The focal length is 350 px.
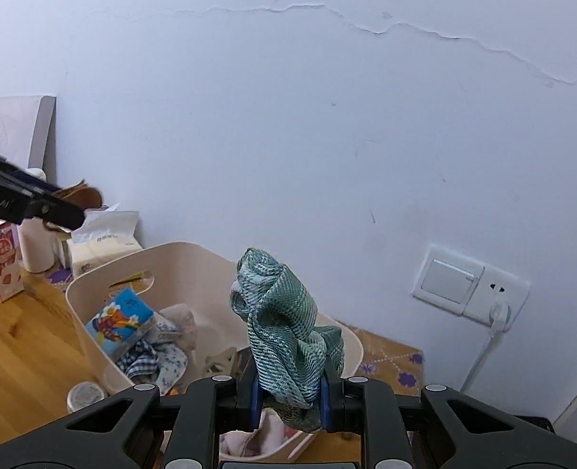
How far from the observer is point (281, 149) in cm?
52.1

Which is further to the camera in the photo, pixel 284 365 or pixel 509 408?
pixel 509 408

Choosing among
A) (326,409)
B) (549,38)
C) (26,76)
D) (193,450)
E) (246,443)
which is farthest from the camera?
(26,76)

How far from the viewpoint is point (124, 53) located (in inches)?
21.47

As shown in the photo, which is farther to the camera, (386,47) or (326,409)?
(386,47)

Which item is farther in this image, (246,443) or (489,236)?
(489,236)

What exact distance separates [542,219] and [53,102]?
942mm

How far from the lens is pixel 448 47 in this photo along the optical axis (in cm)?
39.2

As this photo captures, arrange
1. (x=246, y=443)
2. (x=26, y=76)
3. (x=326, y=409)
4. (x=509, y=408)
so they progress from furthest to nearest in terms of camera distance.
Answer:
(x=26, y=76) → (x=509, y=408) → (x=246, y=443) → (x=326, y=409)

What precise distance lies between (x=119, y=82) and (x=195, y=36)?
0.18m

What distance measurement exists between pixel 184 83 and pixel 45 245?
0.37 metres

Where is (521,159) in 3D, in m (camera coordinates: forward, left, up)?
(0.408, -0.316, 0.113)

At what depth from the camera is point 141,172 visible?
61.7 cm

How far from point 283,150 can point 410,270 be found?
25.9 centimetres

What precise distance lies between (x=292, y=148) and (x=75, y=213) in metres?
0.36

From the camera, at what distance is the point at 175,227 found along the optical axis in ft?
2.07

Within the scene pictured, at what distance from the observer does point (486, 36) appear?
1.203 feet

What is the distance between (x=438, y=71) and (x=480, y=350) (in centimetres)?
43.4

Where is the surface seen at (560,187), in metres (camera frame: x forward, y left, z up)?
(0.397, -0.383, 0.082)

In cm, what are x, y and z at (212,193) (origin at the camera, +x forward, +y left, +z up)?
(58.3, 12.5, 7.0)

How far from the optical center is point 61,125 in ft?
2.13

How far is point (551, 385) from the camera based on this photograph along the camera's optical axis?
480 mm

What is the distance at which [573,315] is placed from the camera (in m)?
0.44
